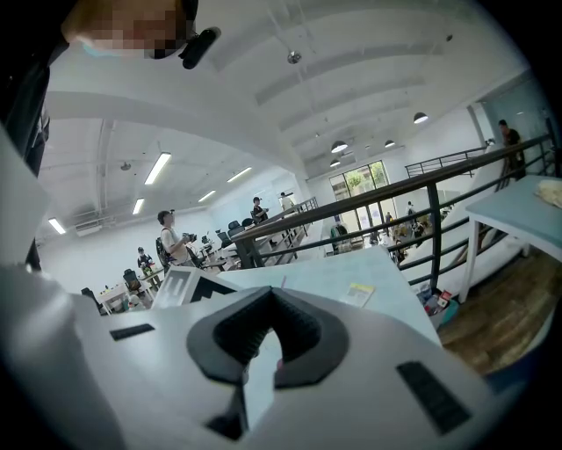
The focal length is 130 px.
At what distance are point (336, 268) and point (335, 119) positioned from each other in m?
5.257

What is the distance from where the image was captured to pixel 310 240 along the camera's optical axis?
10.267ft

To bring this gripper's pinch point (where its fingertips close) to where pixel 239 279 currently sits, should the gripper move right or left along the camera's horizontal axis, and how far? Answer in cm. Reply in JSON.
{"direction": "left", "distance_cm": 23.1}

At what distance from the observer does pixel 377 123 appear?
13.354ft

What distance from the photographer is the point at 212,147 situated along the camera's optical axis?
11.490 feet

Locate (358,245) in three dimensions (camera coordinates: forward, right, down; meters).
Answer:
(6.389, 4.529, 1.150)

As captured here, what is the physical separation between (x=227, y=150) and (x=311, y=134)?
3.140 m

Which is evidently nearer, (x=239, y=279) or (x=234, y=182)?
(x=239, y=279)

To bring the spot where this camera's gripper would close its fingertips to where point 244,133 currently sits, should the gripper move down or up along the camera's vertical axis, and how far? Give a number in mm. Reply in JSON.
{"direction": "up", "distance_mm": 1331}

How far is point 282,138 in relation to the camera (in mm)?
3947

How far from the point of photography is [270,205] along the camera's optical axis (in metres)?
5.531

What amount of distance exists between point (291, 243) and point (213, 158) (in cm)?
402.2

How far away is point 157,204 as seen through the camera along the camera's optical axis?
4.650 meters

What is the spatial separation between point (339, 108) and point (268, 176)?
355.9cm

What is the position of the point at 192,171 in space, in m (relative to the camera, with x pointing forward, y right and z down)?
(4.223, -2.960, -1.908)

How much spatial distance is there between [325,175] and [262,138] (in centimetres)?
482.9

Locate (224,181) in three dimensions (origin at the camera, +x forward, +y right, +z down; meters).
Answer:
(5.930, -2.360, -2.025)

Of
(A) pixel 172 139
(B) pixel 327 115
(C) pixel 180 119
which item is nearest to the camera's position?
(C) pixel 180 119

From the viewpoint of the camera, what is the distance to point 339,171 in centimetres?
582.4

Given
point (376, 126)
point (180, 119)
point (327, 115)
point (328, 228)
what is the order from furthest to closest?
point (328, 228), point (376, 126), point (327, 115), point (180, 119)

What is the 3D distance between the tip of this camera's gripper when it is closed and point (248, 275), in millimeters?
821

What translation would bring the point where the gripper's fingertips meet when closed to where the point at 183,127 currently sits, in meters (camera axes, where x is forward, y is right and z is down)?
(0.816, -0.822, -0.940)

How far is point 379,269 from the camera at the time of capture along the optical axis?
422 mm

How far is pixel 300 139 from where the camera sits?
4584 millimetres

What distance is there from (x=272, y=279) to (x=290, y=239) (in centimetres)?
164.0

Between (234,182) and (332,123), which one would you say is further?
(234,182)

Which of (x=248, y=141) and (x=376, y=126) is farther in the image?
(x=376, y=126)
